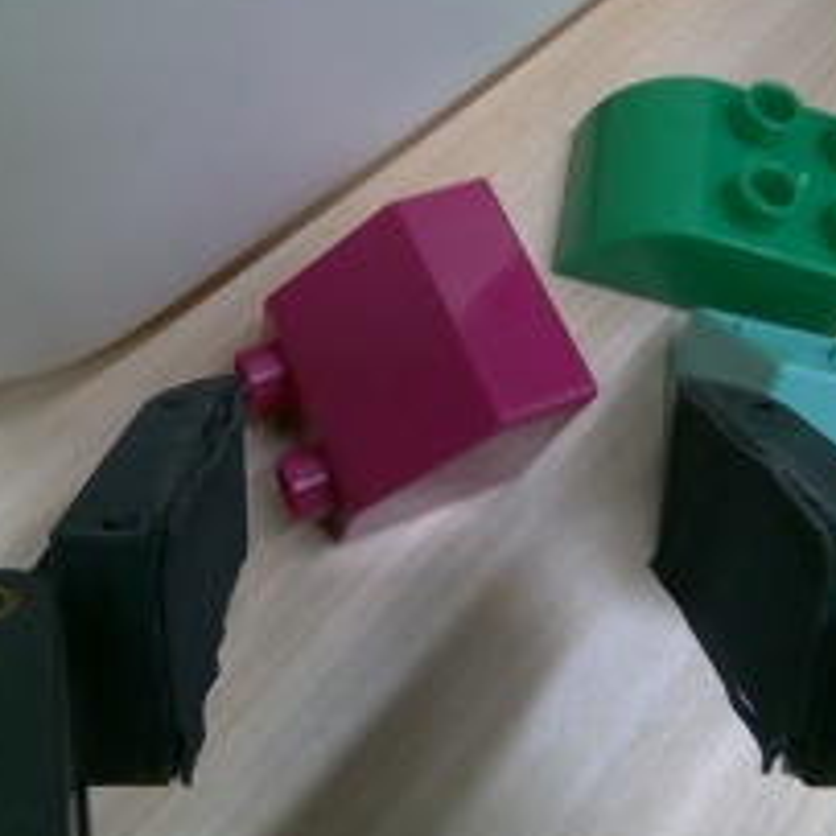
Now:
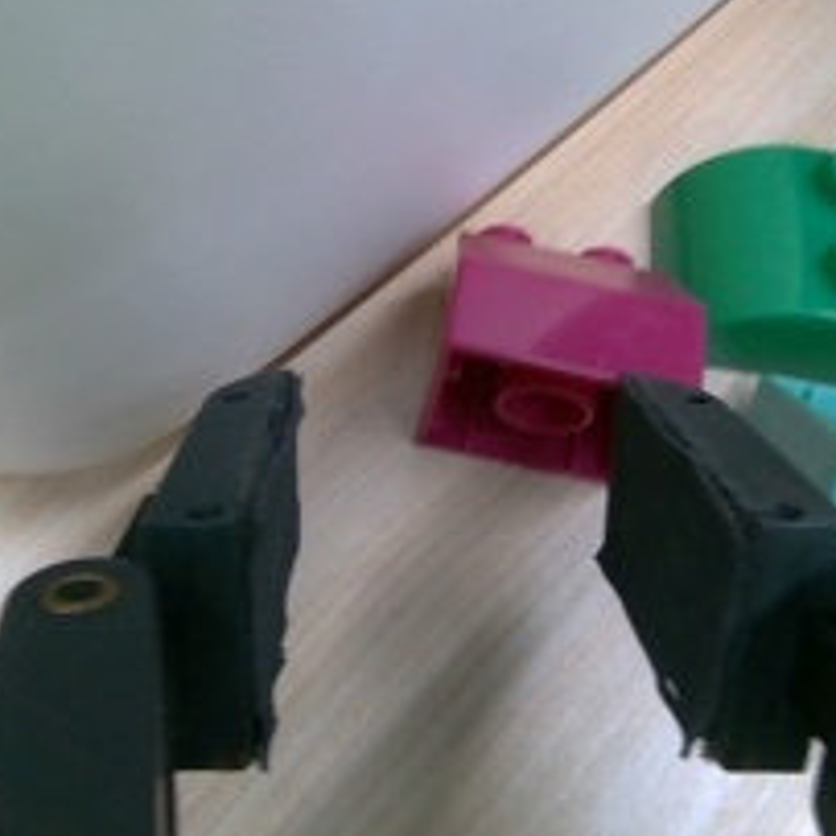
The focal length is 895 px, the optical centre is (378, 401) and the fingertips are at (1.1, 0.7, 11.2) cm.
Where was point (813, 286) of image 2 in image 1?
[711, 210]
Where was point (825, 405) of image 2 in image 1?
[756, 336]
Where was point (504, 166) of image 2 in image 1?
[435, 105]
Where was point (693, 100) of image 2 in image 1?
[633, 43]
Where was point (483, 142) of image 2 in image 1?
[408, 83]
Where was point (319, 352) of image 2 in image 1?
[253, 282]
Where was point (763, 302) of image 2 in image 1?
[665, 221]
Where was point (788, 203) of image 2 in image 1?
[699, 132]
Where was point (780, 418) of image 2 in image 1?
[714, 342]
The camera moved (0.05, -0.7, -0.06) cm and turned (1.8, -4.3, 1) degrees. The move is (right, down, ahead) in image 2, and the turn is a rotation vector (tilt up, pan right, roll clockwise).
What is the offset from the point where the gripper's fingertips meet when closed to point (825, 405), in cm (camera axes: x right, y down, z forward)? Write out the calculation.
Same point in image 1: (756, 336)
Lens distortion: small
Corrected for the turn = (756, 336) rotated by (-1.8, 4.3, -1) degrees = (836, 355)
Shift in y = 355 - 405 = -50 px
Pixels from centre = 355 - 401 = -46 px
Depth = (focal length × move down - pixels from centre × move ahead) / shift = (895 × (-0.7) - (-46) × (-0.06)) / (-50) = (-626.5 - 2.76) / (-50) = -629.26 / (-50) = 12.6 cm
Right of the camera = (x - centre x) × depth / focal length = (825 - 378) × 12.6 / 895 = 6.3 cm
Down from the camera = (y - centre y) × depth / focal length = (405 - 401) × 12.6 / 895 = 0.1 cm
Offset = (right, down, depth) - fingertips = (6.3, 0.1, 12.6) - (1.1, 0.7, 11.2) = (5.2, -0.6, 1.4) cm
Between the fingers? no
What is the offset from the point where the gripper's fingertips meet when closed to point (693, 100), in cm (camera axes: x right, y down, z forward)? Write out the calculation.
Same point in image 1: (633, 43)
Lens distortion: small
Corrected for the turn = (633, 43) rotated by (-1.8, 4.3, -1) degrees = (698, 62)
Shift in y = 62 - 100 = -38 px
Pixels from centre = 62 - 401 = -339 px
Depth = (focal length × move down - pixels from centre × move ahead) / shift = (895 × (-0.7) - (-339) × (-0.06)) / (-38) = (-626.5 - 20.34) / (-38) = -646.84 / (-38) = 17.0 cm
Right of the camera = (x - centre x) × depth / focal length = (693 - 378) × 17.0 / 895 = 6.0 cm
Down from the camera = (y - centre y) × depth / focal length = (100 - 401) × 17.0 / 895 = -5.7 cm
Offset = (right, down, depth) - fingertips = (6.0, -5.7, 17.0) - (1.1, 0.7, 11.2) = (4.9, -6.4, 5.8) cm
Between the fingers? no
